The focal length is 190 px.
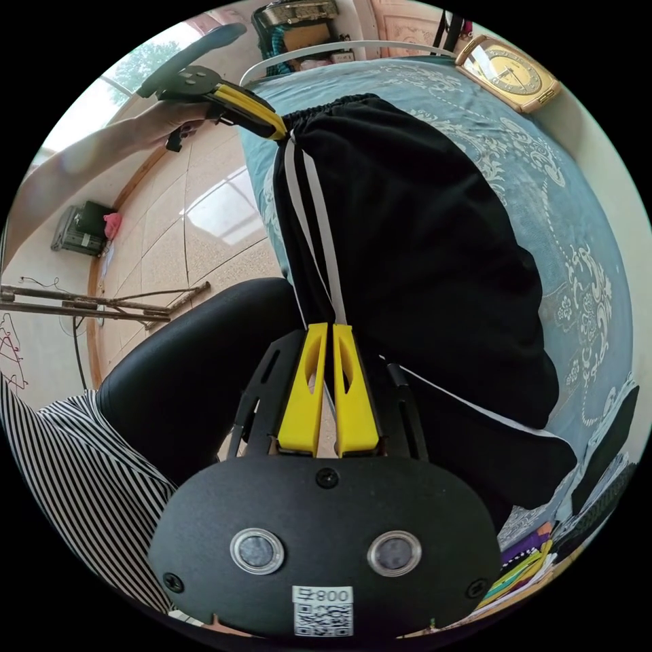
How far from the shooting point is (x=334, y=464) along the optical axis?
0.05m
